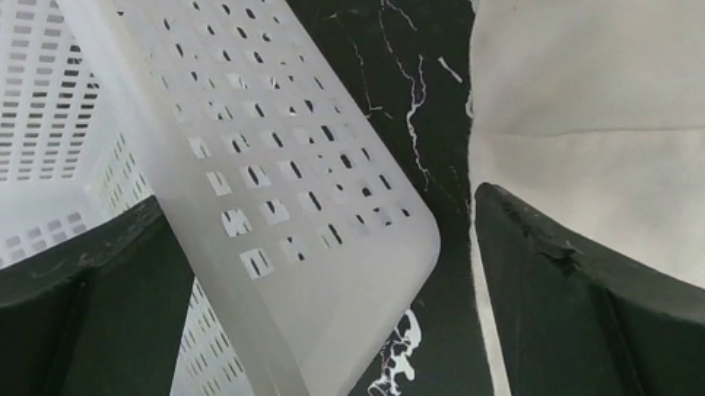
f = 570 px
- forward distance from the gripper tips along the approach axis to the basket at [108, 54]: 12 mm
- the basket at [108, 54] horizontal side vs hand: left
